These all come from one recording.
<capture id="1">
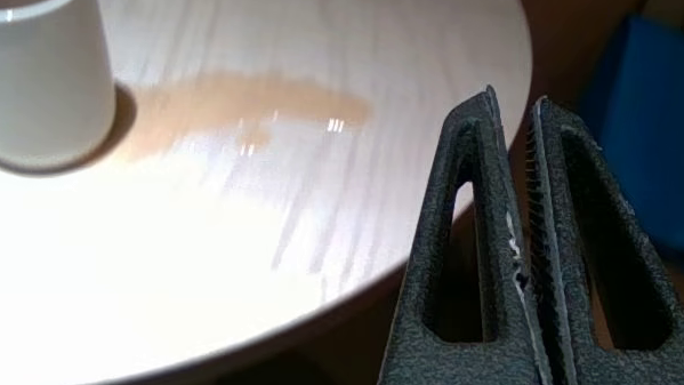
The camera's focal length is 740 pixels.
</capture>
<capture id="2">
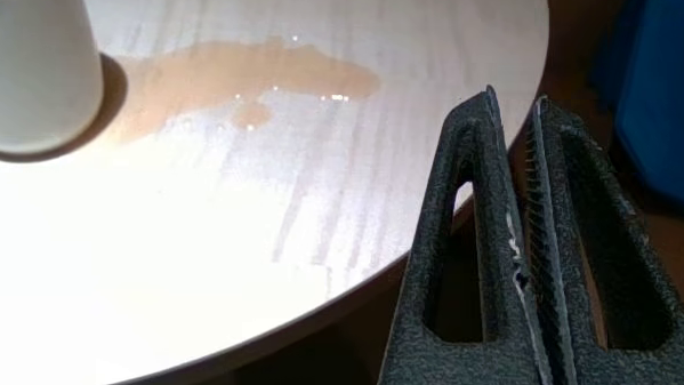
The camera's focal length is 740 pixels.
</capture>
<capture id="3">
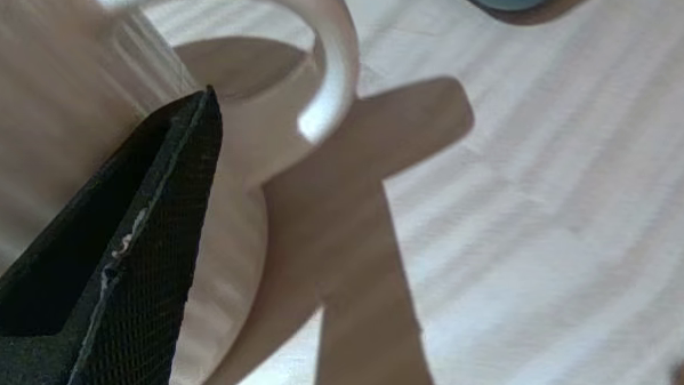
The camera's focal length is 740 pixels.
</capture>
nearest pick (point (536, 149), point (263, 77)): Point (536, 149)
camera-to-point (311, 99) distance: 5.2 inches
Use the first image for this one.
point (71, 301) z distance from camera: 14.2 inches
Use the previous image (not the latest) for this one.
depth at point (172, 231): 14.2 inches
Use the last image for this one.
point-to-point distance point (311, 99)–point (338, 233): 2.0 inches
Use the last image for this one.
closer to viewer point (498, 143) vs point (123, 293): Point (123, 293)
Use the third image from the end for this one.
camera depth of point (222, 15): 20.4 inches
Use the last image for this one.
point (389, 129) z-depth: 7.2 inches
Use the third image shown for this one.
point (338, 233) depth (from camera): 6.9 inches
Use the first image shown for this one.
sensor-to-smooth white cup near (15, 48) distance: 13.7 inches
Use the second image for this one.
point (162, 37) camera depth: 17.6 inches
